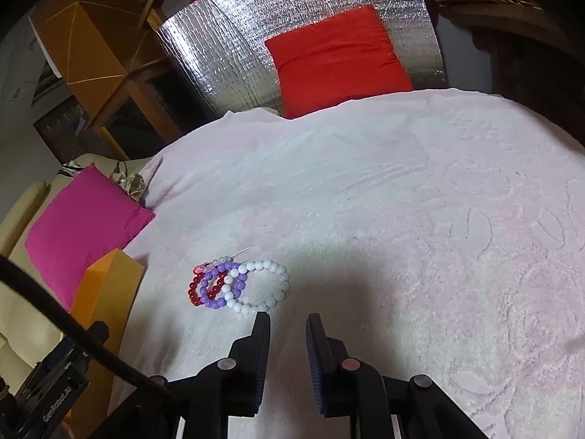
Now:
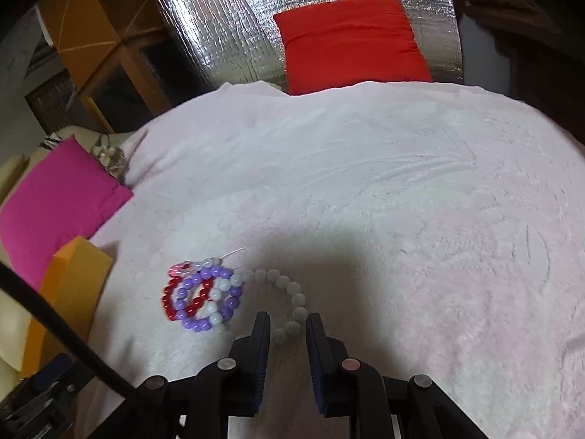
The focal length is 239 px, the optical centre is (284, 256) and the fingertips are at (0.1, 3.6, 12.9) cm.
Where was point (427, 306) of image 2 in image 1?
[371, 273]
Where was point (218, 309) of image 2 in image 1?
[230, 289]
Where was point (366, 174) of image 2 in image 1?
[336, 186]
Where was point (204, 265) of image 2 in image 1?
[220, 261]
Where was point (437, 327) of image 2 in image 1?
[377, 288]
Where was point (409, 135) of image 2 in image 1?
[375, 149]
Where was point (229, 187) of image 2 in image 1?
[237, 204]
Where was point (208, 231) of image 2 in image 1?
[223, 238]
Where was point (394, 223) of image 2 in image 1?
[351, 220]
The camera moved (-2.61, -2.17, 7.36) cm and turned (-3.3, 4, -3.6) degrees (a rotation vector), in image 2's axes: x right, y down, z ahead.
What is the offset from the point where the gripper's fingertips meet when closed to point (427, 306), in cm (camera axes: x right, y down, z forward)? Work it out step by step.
Match in image 1: (371, 273)
Lens distortion: too large to triangulate
Depth by eye ~ 12.0 cm
Right of the camera ~ 8.5 cm
Down from the camera ~ 2.9 cm
From the fingertips = (right, down, depth) - fingertips = (8.5, 2.9, 12.0) - (0.1, 3.6, 12.9) = (8.4, -0.7, -0.9) cm
If I closed now, would that point be between the fingertips? no
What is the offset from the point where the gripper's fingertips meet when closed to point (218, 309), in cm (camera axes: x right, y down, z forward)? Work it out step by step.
Match in image 1: (230, 289)
Lens distortion: small
Corrected for the turn = (230, 289) rotated by (3.3, -4, 3.6) degrees = (211, 272)
Disparity in y = 272 - 309 = -37 px
Pixels from centre = 272 - 256 = 16 px
Depth = (focal length * move down - pixels from centre * move ahead) / disparity = (239 * (-2.17) - 16 * 7.36) / (-37) = (-518.63 - 117.76) / (-37) = -636.39 / (-37) = 17.2 cm
Right of the camera ~ -4.9 cm
Down from the camera ~ 4.0 cm
From the fingertips = (right, down, depth) - fingertips = (-4.9, 4.0, 17.2) - (0.1, 3.6, 12.9) = (-5.0, 0.4, 4.3) cm
If I closed now, would that point be between the fingertips? no
